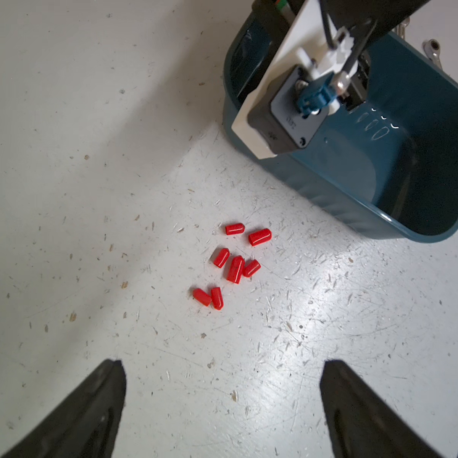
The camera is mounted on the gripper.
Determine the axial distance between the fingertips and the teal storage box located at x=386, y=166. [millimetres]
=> 230 mm
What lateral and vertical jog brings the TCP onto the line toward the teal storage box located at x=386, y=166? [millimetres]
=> 188 mm right / 12 mm up
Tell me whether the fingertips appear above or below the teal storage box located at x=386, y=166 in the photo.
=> below
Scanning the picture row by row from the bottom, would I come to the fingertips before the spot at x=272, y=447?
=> no
